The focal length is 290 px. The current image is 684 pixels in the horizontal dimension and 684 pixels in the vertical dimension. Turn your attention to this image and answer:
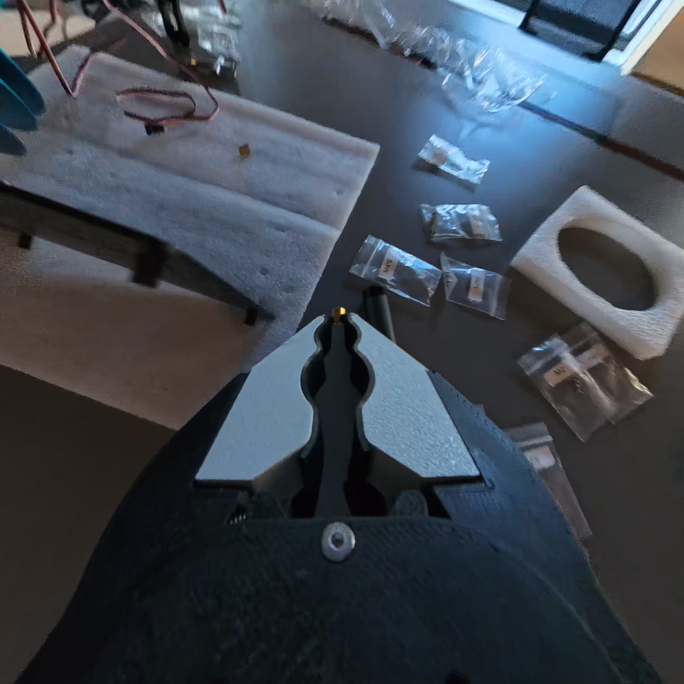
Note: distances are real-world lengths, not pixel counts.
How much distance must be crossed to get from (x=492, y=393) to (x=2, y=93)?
30.8cm

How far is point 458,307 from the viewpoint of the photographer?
0.690 ft

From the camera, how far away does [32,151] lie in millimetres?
220

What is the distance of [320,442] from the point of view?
0.16 m

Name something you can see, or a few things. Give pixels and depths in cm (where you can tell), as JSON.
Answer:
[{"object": "foam sheet", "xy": [222, 207], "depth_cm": 22.0}, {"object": "white foam ring", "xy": [607, 270]}]

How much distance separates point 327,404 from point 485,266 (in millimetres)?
167

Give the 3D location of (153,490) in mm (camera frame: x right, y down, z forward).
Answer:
(-41, 32, 62)

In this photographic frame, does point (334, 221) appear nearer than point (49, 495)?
No

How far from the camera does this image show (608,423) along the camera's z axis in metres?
0.19

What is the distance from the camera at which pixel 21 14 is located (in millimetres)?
264

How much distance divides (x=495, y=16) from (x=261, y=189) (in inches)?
128.88

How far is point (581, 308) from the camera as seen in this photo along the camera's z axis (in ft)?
0.70

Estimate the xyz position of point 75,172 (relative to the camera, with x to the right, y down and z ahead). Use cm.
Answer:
(-20.2, -12.8, 21.7)

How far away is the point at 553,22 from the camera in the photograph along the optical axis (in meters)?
1.48

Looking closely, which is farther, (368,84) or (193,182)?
(368,84)

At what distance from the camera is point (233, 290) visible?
0.505ft

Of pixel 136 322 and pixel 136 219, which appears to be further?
pixel 136 219

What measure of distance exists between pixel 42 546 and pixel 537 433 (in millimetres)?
267
